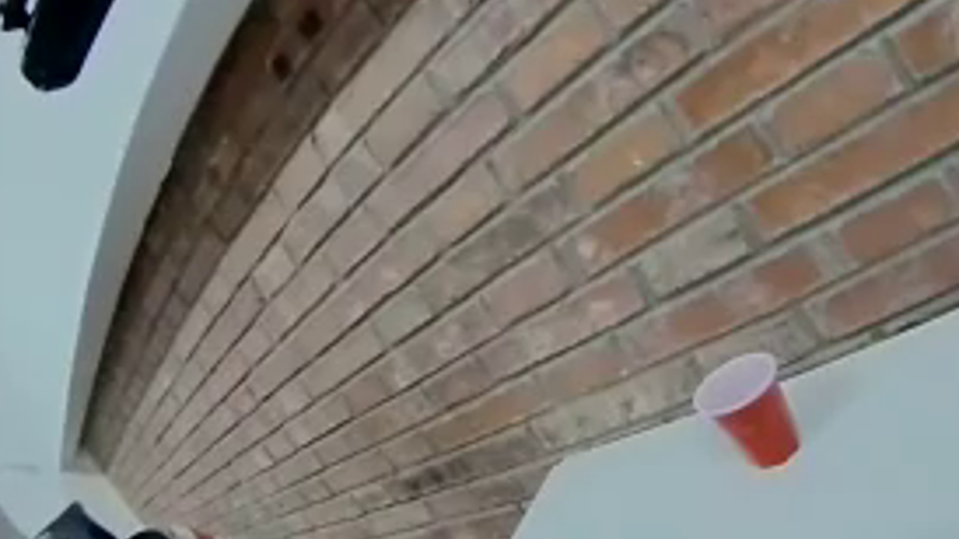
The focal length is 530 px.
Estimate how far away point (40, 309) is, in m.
1.049
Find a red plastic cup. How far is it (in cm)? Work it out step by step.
Location: (743, 400)
Opposite edges: (728, 361), (761, 468)
Span in the image = sqrt((761 - 728)^2 + (468 - 361)^2) = 112 px
Physical span: about 9.6 cm
Distance from the camera = focal length * physical span / span in the image = 530 * 9.6 / 112 = 45.4 cm
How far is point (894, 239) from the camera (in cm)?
42.0
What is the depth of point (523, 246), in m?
0.590
